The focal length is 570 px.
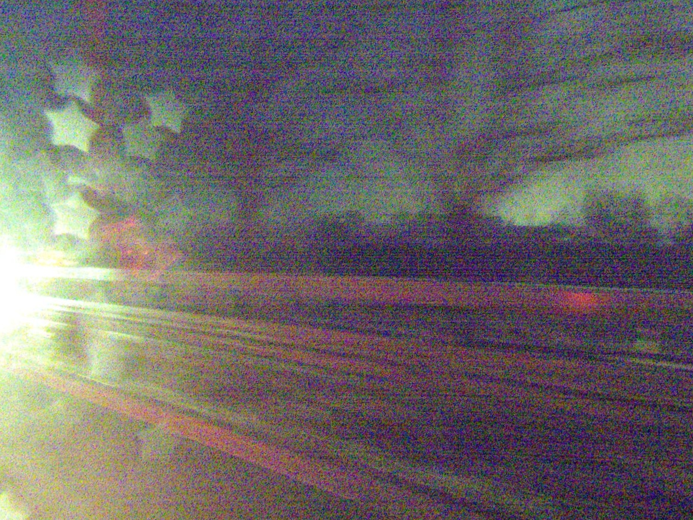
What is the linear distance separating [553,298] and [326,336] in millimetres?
18427

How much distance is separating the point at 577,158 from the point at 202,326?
65.6 ft

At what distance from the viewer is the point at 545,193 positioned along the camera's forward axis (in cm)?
1006

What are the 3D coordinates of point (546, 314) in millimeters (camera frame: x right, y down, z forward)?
(1282, 339, 3712)

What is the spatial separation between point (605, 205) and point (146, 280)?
1061 cm

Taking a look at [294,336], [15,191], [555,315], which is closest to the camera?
[555,315]

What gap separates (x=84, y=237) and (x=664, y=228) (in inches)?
466

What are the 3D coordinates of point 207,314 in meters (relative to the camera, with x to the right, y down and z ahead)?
(-6.26, 2.38, 25.83)

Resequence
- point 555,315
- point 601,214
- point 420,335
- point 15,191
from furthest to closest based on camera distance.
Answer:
point 420,335 → point 15,191 → point 601,214 → point 555,315

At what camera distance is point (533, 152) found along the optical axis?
1074cm

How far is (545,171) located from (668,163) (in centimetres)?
373

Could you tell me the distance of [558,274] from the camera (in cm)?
366

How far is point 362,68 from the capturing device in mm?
1556

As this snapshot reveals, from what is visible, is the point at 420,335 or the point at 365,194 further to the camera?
the point at 420,335

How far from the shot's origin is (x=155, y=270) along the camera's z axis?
6.64 m

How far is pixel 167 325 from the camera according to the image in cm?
2645

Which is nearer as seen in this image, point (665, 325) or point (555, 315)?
point (665, 325)

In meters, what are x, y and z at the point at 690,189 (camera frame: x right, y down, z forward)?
(7.25, -1.44, 12.14)

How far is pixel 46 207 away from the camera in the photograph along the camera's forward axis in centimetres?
2235

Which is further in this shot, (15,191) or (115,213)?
(15,191)

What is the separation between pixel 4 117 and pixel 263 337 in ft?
45.6

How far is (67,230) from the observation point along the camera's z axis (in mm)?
10136

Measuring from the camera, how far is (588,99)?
9.05 m
